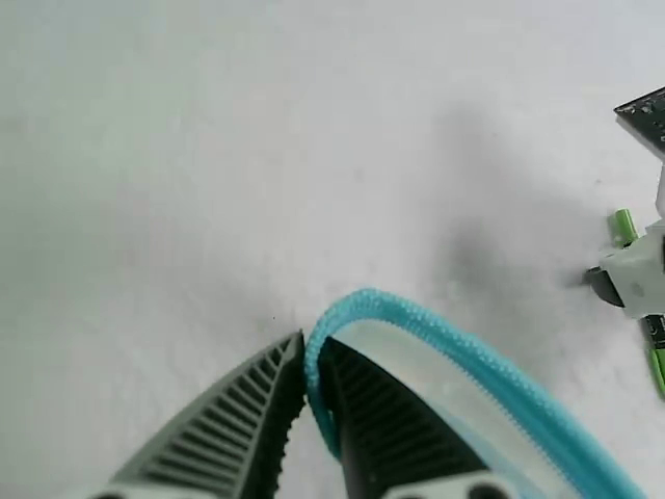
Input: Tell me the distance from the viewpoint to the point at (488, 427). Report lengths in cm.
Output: 28.2
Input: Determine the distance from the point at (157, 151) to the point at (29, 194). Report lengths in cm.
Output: 8.6
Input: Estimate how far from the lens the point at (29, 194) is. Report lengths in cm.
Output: 30.6
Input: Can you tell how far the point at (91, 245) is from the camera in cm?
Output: 30.3
